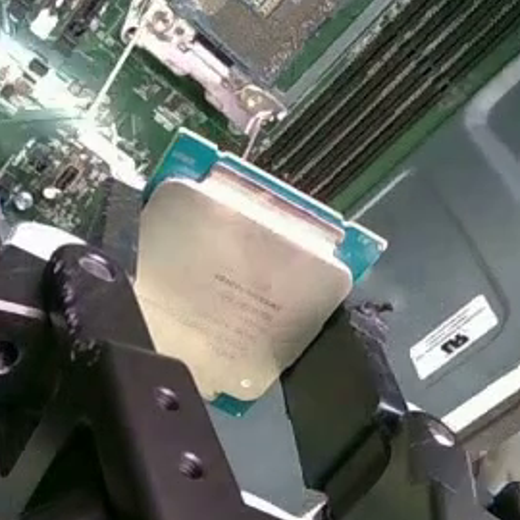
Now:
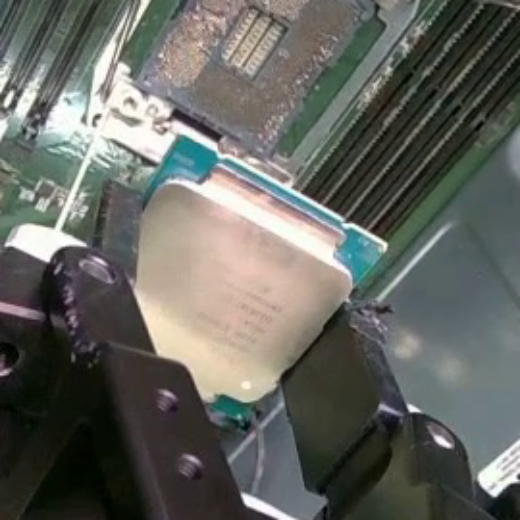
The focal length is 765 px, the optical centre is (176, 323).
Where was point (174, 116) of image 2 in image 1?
[196, 39]
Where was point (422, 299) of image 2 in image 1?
[383, 224]
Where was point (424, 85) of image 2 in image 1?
[404, 46]
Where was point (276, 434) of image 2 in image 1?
hidden
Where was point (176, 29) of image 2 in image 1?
out of view
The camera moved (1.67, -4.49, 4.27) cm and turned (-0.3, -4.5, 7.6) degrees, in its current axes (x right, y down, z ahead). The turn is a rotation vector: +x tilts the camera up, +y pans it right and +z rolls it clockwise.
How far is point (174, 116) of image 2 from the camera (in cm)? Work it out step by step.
Match in image 1: (196, 39)
Lens distortion: small
Without the rotation = (196, 39) rotated by (0.3, 4.5, -7.6) degrees = (218, 29)
Parallax in y = 29 - 116 = -87 px
Pixels from centre = 29 - 323 = -294 px
Depth = (focal length × move down - pixels from centre × move ahead) / parallax = (765 × (-4.49) - (-294) × 4.27) / (-87) = (-3434.85 - (-1255.38)) / (-87) = -2179.47 / (-87) = 25.1 cm
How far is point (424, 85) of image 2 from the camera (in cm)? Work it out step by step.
Match in image 1: (404, 46)
Lens distortion: small
Without the rotation = (404, 46) rotated by (0.3, 4.5, -7.6) degrees = (431, 2)
Parallax in y = 2 - 85 = -83 px
Pixels from centre = 2 - 323 = -321 px
Depth = (focal length × move down - pixels from centre × move ahead) / parallax = (765 × (-4.49) - (-321) × 4.27) / (-83) = (-3434.85 - (-1370.67)) / (-83) = -2064.18 / (-83) = 24.9 cm
